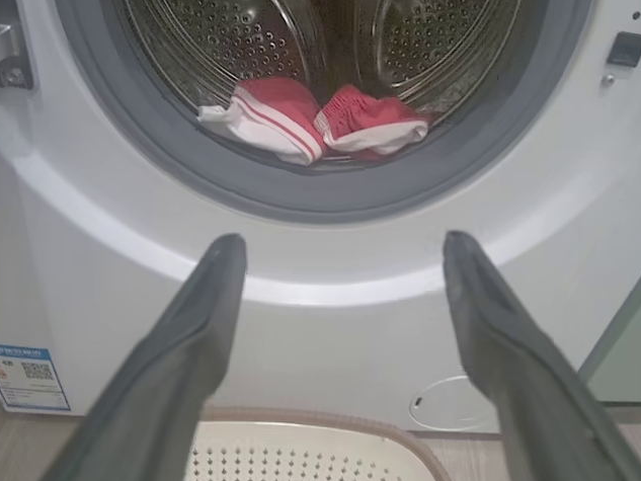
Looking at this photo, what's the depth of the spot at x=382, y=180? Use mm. 418 millimetres.
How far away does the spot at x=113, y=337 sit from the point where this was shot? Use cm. 49.1 centimetres.
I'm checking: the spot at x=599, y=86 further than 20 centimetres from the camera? Yep.
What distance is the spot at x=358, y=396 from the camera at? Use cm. 54.9 centimetres.
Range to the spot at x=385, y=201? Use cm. 40.6 centimetres.
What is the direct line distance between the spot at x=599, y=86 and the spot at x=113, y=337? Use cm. 47.3 centimetres.
